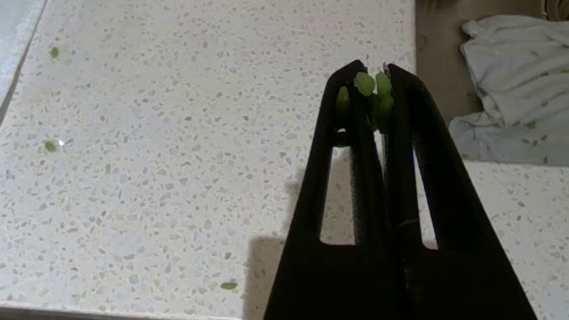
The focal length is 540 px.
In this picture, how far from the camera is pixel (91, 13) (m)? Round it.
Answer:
Approximately 0.37 meters.
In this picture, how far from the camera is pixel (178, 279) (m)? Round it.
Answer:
Approximately 0.31 meters.
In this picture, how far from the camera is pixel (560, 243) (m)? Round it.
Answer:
Approximately 0.29 meters.
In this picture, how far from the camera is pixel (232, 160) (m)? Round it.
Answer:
Approximately 0.33 meters.
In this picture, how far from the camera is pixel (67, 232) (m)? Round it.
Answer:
Approximately 0.33 meters.
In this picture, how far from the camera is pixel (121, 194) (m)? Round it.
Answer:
Approximately 0.33 meters.
